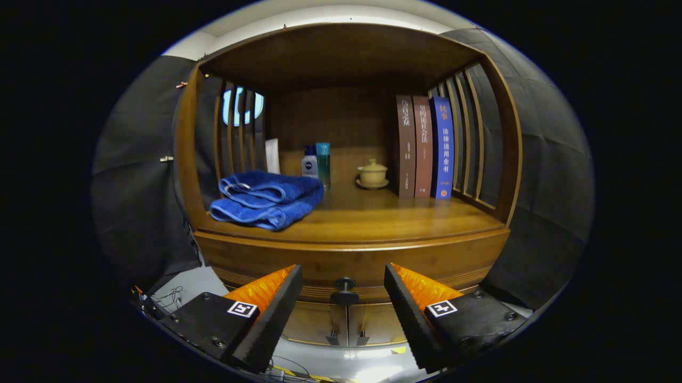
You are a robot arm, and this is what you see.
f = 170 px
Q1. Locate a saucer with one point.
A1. (372, 186)

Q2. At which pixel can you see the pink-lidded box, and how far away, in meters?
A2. can't see any pink-lidded box

